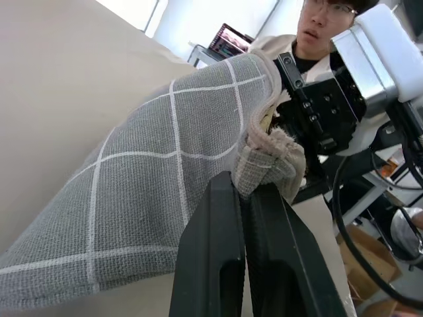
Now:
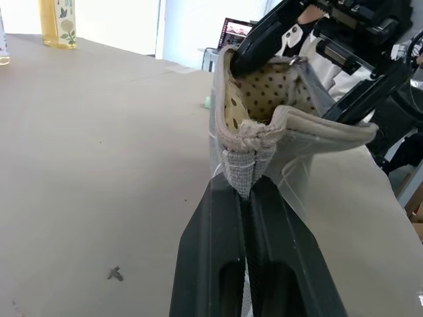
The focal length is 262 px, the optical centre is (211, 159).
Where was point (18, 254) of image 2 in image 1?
out of view
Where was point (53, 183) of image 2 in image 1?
[23, 131]
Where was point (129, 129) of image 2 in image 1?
[112, 100]
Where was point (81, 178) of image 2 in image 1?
[55, 135]
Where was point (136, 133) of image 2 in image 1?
[119, 106]
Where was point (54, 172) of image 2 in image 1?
[26, 120]
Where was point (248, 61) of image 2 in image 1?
hidden
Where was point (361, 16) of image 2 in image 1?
moved
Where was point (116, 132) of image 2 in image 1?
[98, 99]
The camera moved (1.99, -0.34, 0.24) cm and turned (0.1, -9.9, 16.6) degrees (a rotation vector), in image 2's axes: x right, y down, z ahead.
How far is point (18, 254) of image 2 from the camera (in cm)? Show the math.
In image 1: out of view, so can't triangulate
Estimated depth ≈ 12.7 cm
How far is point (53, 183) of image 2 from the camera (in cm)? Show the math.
In image 1: (23, 131)
Lens distortion: small
Without the rotation = (23, 131) rotated by (-0.1, 9.9, -16.6) degrees = (84, 178)
Shift in x = 84 - 53 = 31 px
Pixels from centre = 84 - 211 = -127 px
Depth = (focal length × move right - pixels from centre × move ahead) / shift = (262 × 1.99 - (-127) × 0.24) / 31 = (521.38 - (-30.48)) / 31 = 551.86 / 31 = 17.8 cm
